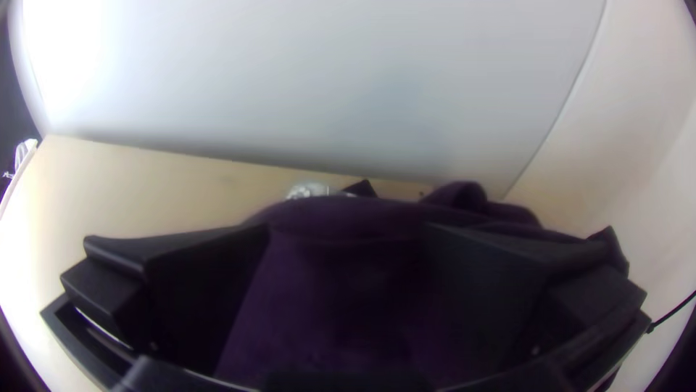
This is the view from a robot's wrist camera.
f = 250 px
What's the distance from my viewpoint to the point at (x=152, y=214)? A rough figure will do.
28 cm from the camera.
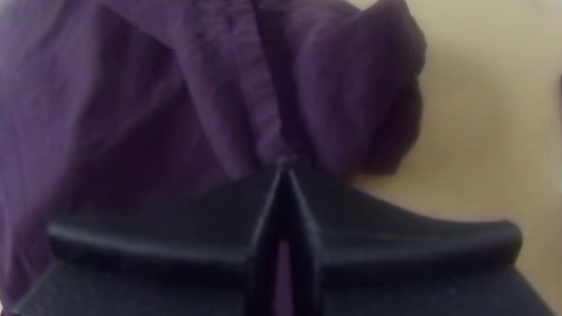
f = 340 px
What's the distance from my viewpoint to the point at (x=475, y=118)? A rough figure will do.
23 cm from the camera.
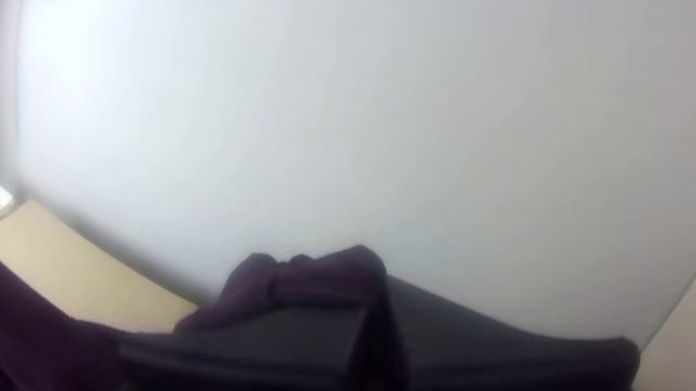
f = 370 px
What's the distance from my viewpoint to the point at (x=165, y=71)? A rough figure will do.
61 cm from the camera.
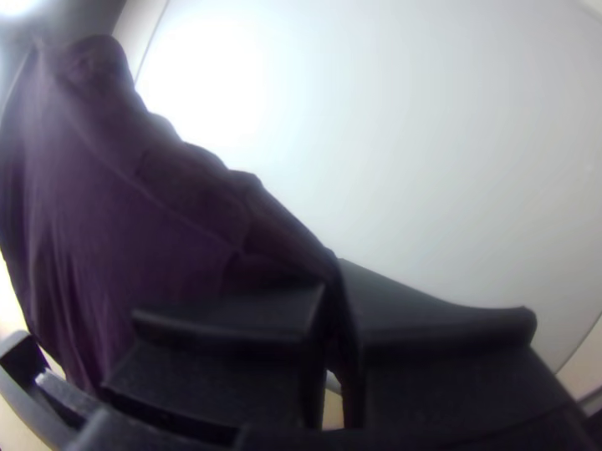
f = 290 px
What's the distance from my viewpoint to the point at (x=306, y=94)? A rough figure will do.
67 cm from the camera.
